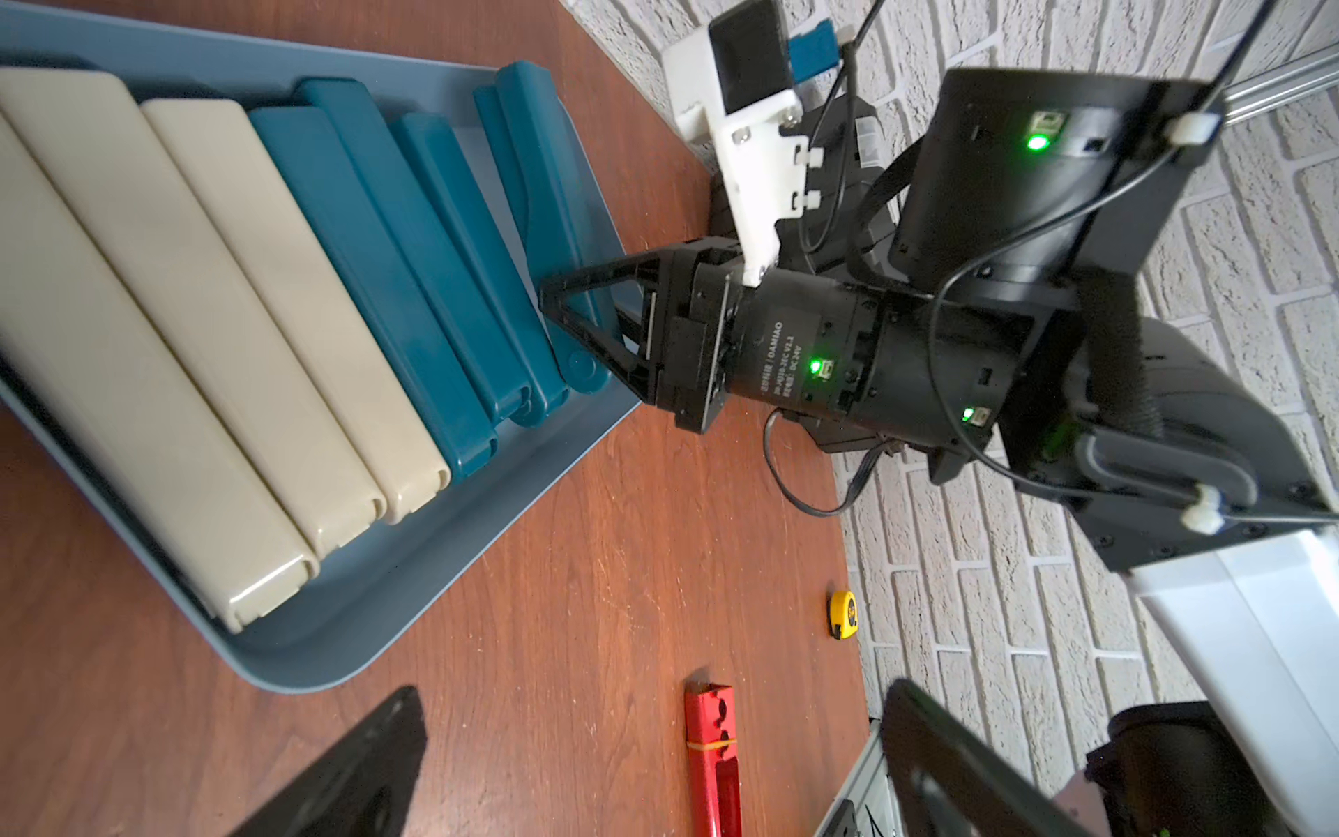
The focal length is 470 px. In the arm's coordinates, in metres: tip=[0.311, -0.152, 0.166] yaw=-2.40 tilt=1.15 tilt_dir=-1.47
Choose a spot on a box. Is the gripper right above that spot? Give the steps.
Box: pixel (445, 575)
Where the gripper would land: (338, 659)
Offset right in the picture ~ 0.016 m
Offset up in the picture ~ 0.028 m
Picture right, in the arm's axes = (cos(yaw), sin(yaw)) = (cos(-2.40), sin(-2.40)) = (-0.737, -0.675)
Picture up, in the arm's axes = (-sin(yaw), cos(yaw)) = (0.675, -0.737)
Move = offset right * picture right + offset up * picture up = 0.016 * (-0.737, -0.675) + 0.028 * (0.675, -0.737) = (0.007, -0.031) m
Target = tip + move = (0.311, -0.152) + (0.007, -0.031) = (0.318, -0.183) m
Length of the move = sqrt(0.007**2 + (-0.031)**2) = 0.032 m
Lined up (within 0.02 m)? 0.032 >= 0.02, so no
